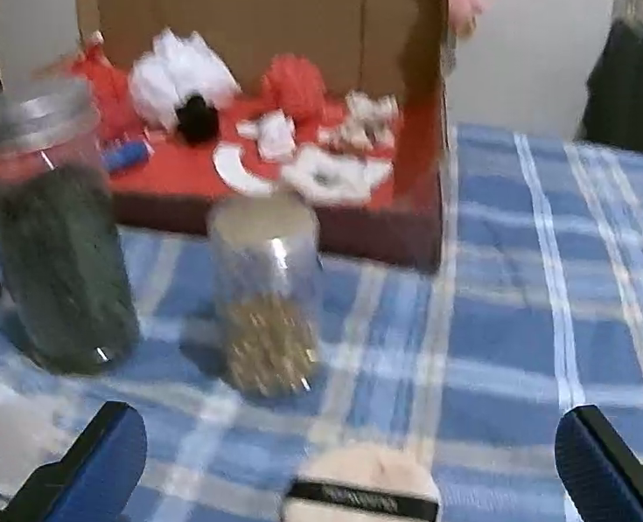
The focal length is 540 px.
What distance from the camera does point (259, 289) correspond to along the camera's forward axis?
0.636ft

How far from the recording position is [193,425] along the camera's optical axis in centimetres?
21.2

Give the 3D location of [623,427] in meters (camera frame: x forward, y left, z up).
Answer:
(0.201, -0.130, -0.073)

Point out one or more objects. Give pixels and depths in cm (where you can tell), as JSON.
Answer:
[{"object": "white mesh sponge", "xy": [182, 75]}, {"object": "round beige powder puff", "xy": [361, 521], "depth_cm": 16.7}, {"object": "cardboard box", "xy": [422, 71]}]

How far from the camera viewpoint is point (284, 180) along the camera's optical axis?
0.35 meters

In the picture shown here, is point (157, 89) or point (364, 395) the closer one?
point (364, 395)

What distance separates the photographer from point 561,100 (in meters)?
1.24

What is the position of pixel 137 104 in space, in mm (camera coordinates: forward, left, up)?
(452, 166, 140)

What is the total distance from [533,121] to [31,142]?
1.34 meters

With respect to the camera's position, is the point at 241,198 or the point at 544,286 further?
the point at 544,286

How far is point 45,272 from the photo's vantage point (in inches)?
7.81

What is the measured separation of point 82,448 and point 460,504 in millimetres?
142

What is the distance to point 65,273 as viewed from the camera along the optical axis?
0.664 ft

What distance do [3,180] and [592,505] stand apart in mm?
207

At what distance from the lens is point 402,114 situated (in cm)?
49.9

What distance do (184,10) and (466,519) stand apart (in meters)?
0.50

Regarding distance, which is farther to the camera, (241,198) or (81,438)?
(241,198)

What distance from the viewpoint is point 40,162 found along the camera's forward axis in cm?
17.6
